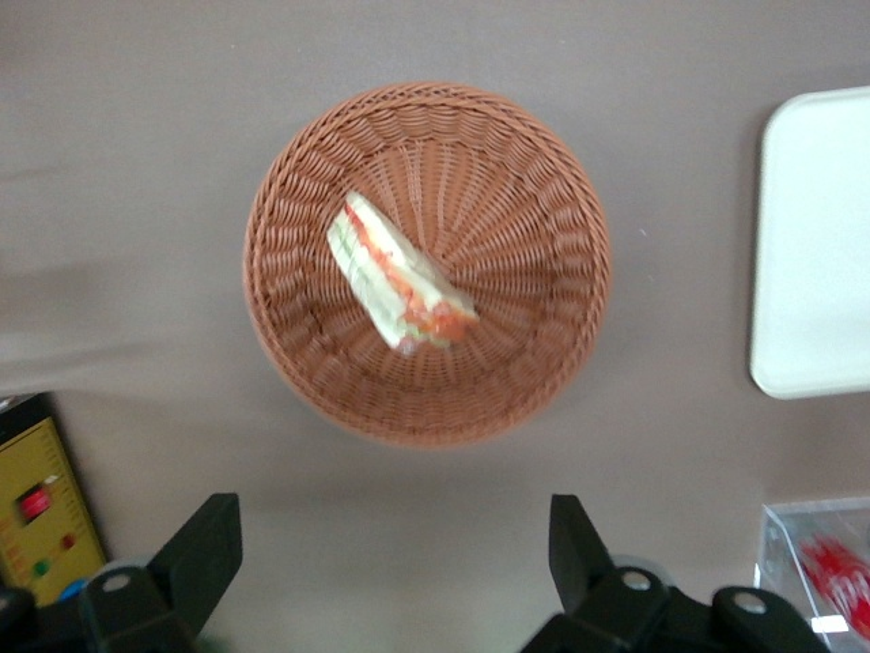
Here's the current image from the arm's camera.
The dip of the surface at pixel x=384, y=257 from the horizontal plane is 53 degrees.
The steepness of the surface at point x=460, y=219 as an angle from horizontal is 5 degrees.
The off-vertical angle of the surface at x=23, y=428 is 1 degree.
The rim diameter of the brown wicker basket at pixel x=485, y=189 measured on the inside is 27.4 cm.
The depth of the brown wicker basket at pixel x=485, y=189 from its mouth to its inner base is 4.5 cm.
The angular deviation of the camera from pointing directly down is 15 degrees.
